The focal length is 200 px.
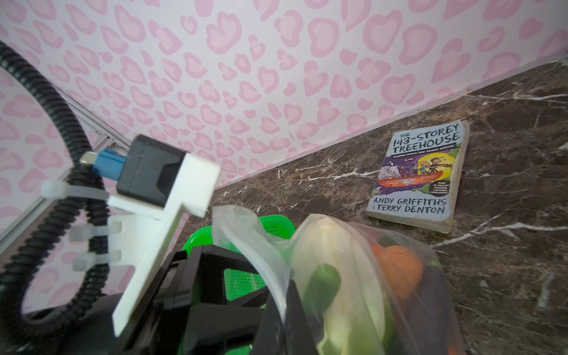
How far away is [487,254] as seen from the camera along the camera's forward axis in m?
0.271

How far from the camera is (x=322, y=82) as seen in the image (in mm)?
507

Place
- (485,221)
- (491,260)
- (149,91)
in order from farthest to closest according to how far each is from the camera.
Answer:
(149,91), (485,221), (491,260)

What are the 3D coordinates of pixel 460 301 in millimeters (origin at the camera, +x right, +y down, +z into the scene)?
(234, 152, 261)

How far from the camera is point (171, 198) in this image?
0.099m

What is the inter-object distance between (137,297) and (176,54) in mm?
595

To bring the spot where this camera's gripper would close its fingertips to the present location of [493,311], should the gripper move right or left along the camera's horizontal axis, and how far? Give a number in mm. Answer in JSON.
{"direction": "right", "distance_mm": 258}

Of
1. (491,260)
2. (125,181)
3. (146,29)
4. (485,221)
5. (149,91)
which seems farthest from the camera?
(149,91)

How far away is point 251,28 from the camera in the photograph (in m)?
0.451

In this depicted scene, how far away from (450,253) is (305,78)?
1.463 ft

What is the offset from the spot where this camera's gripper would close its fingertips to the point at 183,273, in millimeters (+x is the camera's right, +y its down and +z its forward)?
(-64, 8, 36)

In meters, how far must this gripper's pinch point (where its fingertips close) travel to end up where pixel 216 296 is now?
0.091

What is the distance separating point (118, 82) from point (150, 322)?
2.468 feet

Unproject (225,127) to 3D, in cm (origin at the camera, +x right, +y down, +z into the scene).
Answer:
(-18.9, -16.0, 66.3)

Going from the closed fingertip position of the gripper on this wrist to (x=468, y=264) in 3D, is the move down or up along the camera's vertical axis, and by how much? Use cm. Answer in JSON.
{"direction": "down", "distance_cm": 6.2}

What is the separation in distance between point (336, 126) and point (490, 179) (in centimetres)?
35.3

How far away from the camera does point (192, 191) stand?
0.102 m

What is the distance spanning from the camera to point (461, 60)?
16.64 inches

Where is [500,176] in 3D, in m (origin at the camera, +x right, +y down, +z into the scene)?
(0.343, -0.004, 0.312)

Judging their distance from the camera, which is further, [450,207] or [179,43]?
[179,43]

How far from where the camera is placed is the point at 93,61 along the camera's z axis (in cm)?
57.3

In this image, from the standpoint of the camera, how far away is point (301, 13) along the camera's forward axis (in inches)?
16.33

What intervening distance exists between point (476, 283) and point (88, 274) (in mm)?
400

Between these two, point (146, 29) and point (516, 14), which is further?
point (146, 29)

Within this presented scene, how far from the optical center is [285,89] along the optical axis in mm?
536

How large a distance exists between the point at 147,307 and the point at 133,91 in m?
0.729

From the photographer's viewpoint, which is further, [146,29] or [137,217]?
[146,29]
